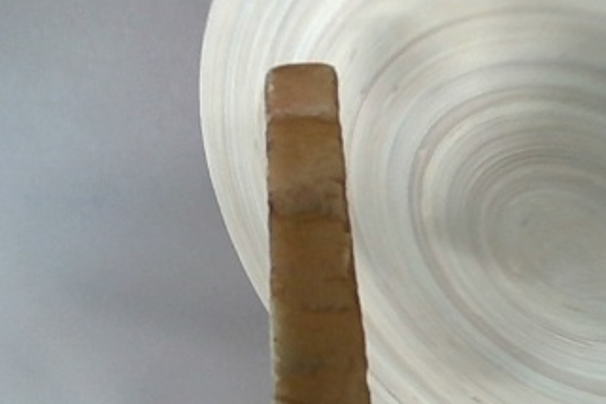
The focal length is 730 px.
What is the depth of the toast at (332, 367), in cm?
14.6
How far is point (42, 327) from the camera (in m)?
0.747
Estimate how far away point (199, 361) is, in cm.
54.2
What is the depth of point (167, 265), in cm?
48.0
